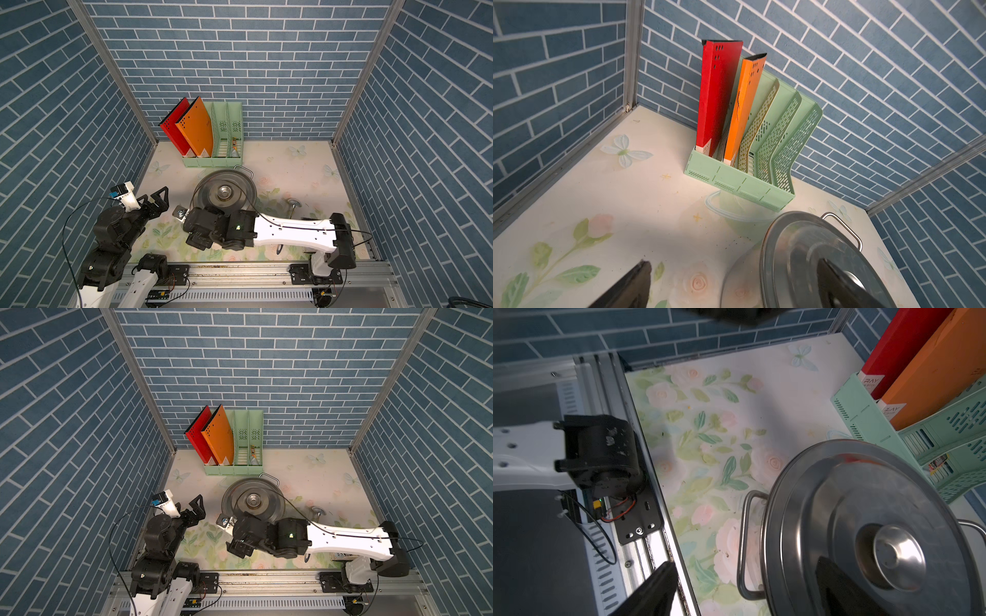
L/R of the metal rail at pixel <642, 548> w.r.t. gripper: left
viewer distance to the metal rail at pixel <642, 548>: 11.9 inches
